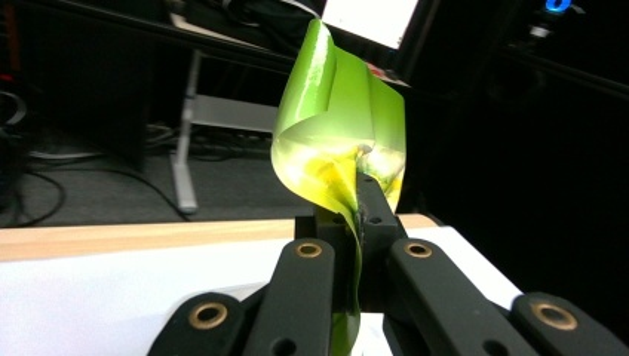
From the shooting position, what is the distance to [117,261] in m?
0.317

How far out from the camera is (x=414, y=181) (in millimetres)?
1613

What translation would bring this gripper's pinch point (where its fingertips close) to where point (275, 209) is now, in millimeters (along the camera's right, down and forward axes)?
(-206, 151, 1498)

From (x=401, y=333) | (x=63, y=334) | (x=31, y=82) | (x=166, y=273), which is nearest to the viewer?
(x=401, y=333)

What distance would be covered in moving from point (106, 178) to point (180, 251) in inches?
51.89

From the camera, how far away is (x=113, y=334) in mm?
261

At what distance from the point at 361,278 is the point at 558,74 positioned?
55.25 inches

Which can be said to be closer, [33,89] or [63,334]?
[63,334]

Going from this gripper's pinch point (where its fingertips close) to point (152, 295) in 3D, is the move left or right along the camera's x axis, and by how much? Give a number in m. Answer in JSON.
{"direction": "left", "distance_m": 0.161}

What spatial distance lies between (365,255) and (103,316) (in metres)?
0.286

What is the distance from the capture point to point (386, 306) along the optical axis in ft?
0.266

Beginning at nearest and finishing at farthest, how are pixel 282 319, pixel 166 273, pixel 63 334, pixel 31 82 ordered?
pixel 282 319, pixel 63 334, pixel 166 273, pixel 31 82

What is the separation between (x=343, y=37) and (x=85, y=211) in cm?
141.2

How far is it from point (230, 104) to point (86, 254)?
1.427m

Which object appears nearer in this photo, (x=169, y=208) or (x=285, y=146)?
(x=285, y=146)

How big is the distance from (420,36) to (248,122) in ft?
3.100

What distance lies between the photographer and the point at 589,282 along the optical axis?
3.430ft

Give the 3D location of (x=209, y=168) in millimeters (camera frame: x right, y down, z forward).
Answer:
(-561, -53, 1727)

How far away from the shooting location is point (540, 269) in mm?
1169

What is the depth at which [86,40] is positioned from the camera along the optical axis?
1.158 meters

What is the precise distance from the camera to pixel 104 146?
1374 mm

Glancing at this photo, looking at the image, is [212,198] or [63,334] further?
[212,198]

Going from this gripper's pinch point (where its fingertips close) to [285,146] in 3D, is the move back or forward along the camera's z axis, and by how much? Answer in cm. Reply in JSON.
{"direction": "back", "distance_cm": 2.2}

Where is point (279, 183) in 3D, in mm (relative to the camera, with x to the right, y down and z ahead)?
(-197, 28, 1824)

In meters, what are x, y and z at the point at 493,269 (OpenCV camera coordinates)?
(0.293, 0.149, 0.525)

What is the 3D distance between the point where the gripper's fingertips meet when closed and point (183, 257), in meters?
0.288

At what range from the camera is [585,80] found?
3.460ft
